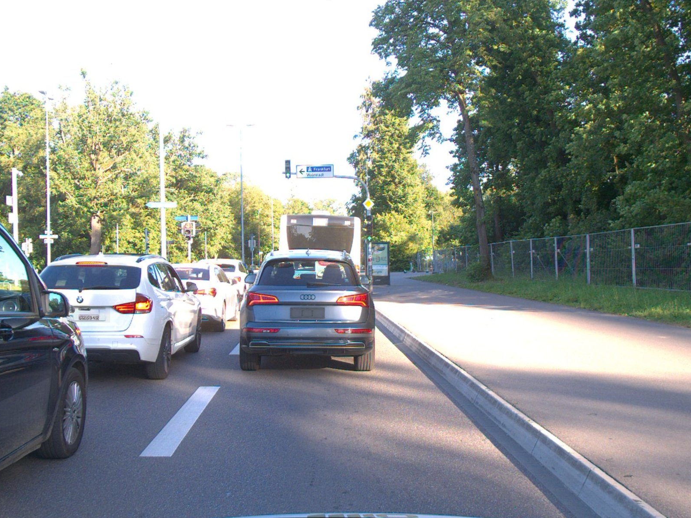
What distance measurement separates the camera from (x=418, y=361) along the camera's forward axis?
10561 mm

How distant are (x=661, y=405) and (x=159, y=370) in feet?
18.7

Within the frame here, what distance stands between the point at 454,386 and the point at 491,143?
33.6 m

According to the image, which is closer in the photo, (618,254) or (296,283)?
(296,283)

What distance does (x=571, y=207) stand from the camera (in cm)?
3270

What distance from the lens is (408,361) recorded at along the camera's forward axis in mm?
10620

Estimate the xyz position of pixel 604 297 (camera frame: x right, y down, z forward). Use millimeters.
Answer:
(6658, 942, 18117)

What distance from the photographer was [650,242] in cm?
2419

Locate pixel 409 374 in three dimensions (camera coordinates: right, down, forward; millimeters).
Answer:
(863, 1493, 9464)

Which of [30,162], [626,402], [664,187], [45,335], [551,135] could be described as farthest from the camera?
[30,162]

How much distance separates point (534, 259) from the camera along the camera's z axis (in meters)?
36.1

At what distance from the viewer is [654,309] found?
1495cm

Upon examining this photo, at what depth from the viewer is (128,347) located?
811 cm

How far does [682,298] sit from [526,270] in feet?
62.0

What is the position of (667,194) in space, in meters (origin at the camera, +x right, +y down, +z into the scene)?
(9.39, -1.79, 20.59)

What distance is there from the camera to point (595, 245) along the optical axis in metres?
27.8

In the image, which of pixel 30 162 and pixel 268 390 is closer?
pixel 268 390

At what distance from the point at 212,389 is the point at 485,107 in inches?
1136

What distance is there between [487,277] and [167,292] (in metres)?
26.8

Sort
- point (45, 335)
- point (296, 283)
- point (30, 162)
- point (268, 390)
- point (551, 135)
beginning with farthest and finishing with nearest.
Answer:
point (30, 162) > point (551, 135) > point (296, 283) > point (268, 390) > point (45, 335)

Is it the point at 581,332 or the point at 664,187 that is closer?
the point at 581,332

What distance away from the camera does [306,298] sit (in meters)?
8.83

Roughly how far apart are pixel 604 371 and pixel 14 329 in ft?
21.5
